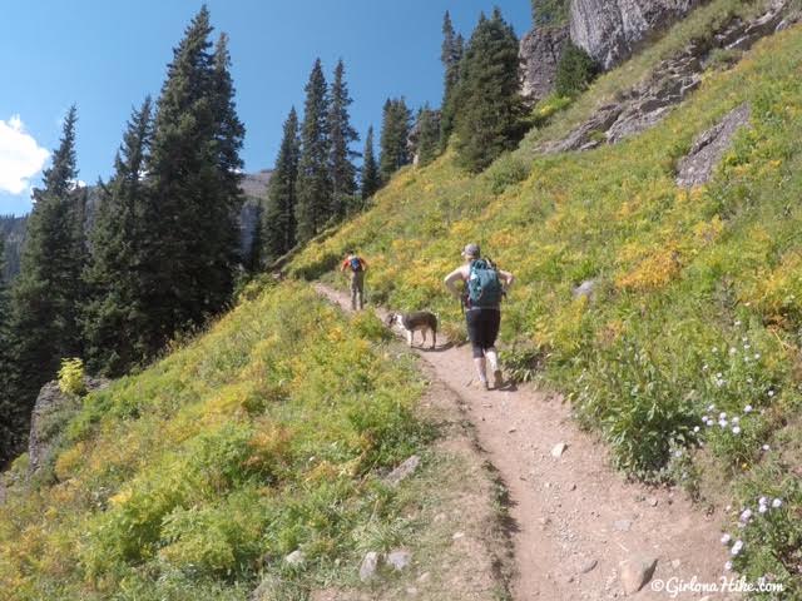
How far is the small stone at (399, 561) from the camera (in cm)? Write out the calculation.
Edges: (386, 559), (411, 559)
Actual size ≈ 22.9 cm
Apparent size = 411 - 386 = 25 px
Focal length ≈ 590 px
Distance from the camera = focal length · actual size / apparent size = 590 · 22.9 / 25 = 540.4 cm
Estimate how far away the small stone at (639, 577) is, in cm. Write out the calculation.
Edges: (635, 556), (635, 592)
Actual size ≈ 29.0 cm
Apparent size = 592 - 556 = 36 px
Distance from the camera = focal length · actual size / apparent size = 590 · 29.0 / 36 = 475.3 cm
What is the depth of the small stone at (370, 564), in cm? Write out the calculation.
Edges: (373, 551), (365, 581)
Actual size ≈ 28.0 cm
Apparent size = √((373 - 365)² + (581 - 551)²) = 31 px
Distance from the camera = focal length · actual size / apparent size = 590 · 28.0 / 31 = 532.9 cm
